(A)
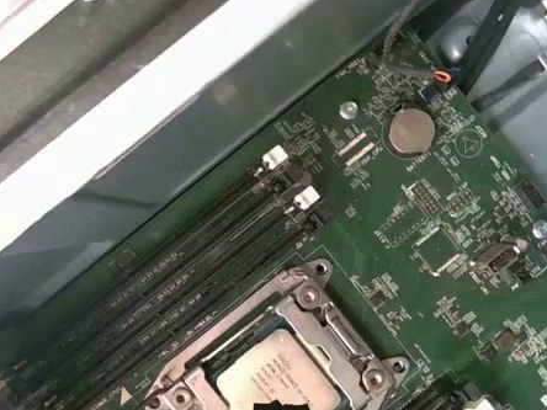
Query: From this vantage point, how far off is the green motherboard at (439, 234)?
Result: 21.9 cm
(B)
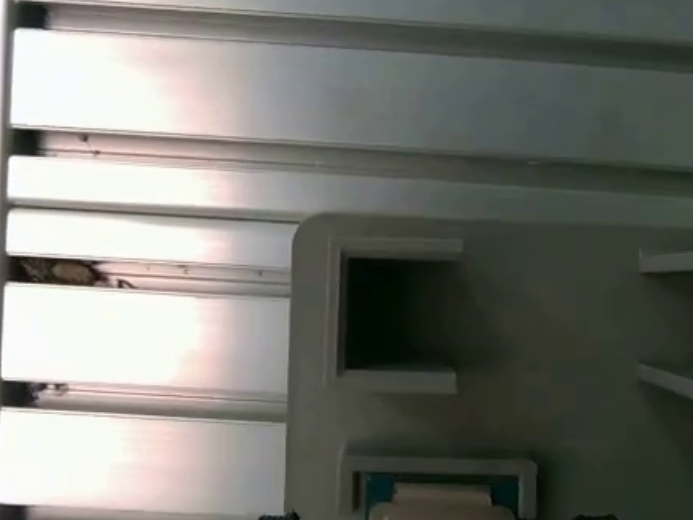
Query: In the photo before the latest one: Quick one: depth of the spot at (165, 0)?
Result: 6.3 cm
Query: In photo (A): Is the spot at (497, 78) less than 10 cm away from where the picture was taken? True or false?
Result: False
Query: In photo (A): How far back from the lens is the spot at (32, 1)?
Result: 23.3 cm
